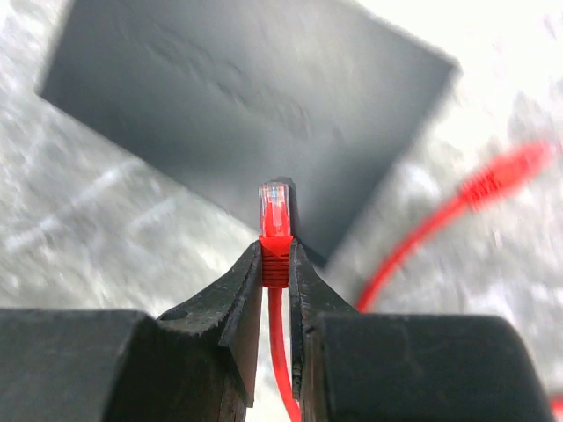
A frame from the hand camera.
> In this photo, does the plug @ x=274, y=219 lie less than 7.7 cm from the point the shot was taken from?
No.
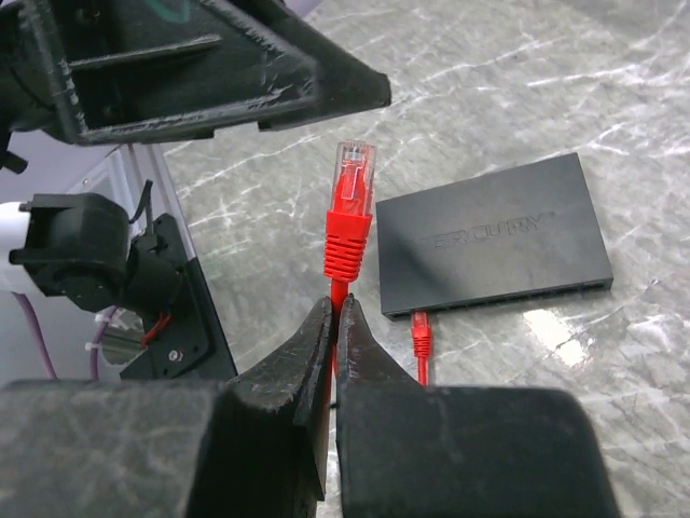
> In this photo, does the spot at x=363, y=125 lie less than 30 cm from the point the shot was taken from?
No.
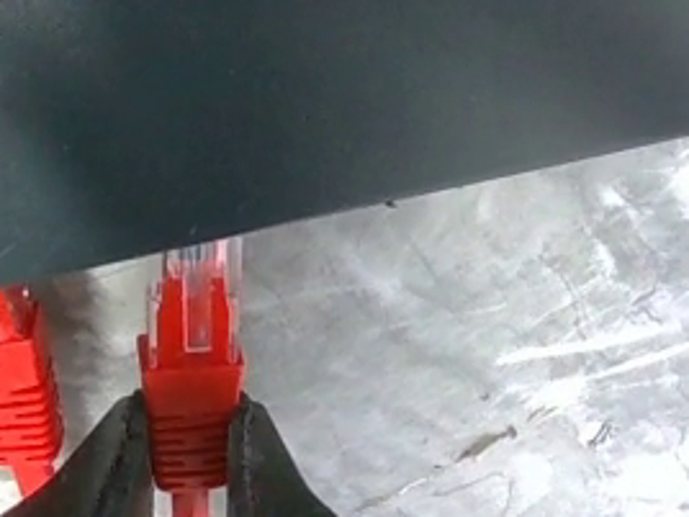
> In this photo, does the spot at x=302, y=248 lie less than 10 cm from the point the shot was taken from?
No.
